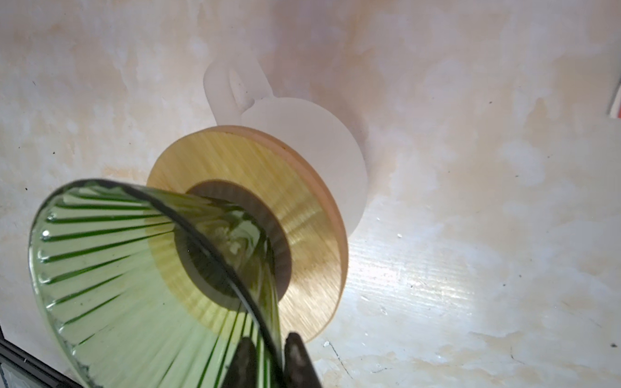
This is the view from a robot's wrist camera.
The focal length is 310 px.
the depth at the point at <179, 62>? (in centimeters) The point at <179, 62> has a depth from the camera of 22.0 cm.
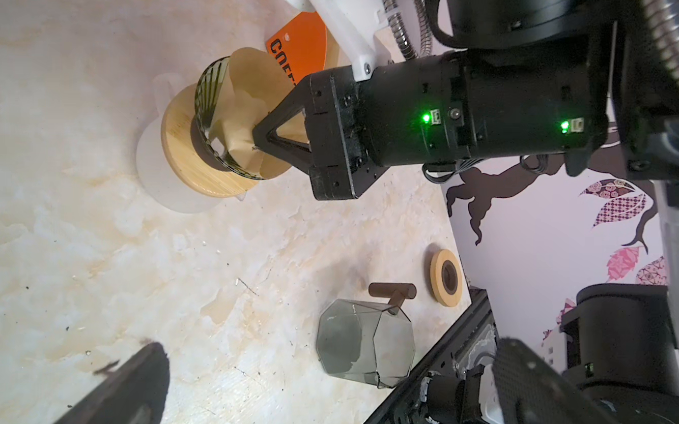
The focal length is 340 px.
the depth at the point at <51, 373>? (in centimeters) The point at <51, 373> has a depth from the camera of 27.7 cm.
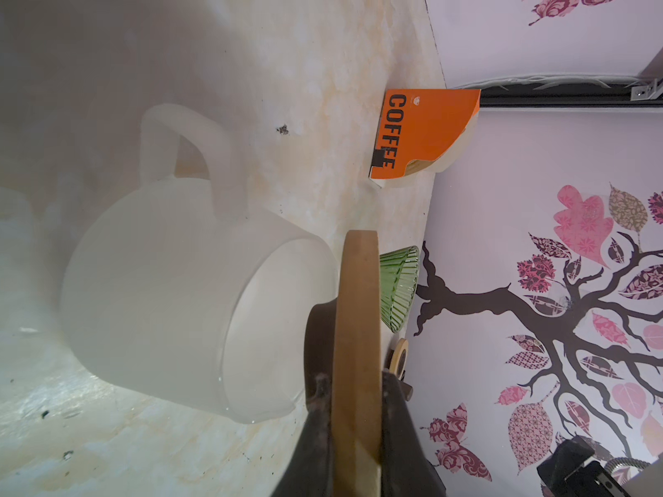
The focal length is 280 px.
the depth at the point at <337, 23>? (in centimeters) The point at <337, 23> has a depth from the camera of 24.3 cm.
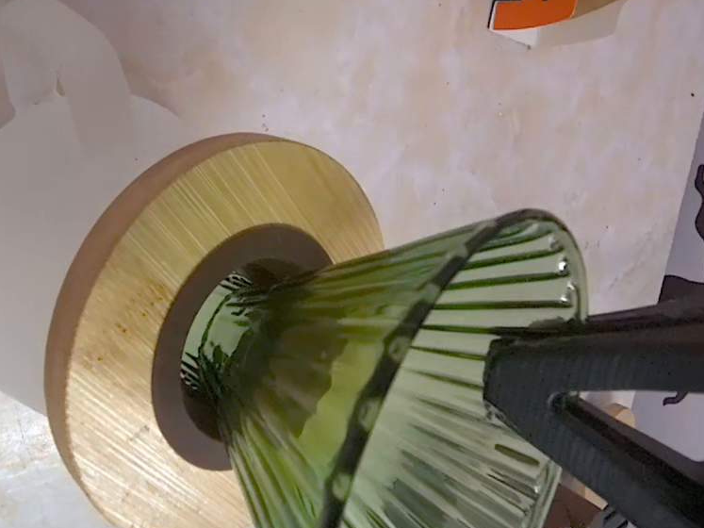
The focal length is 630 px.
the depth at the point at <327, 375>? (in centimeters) The point at <327, 375> has a depth from the camera of 10.5 cm.
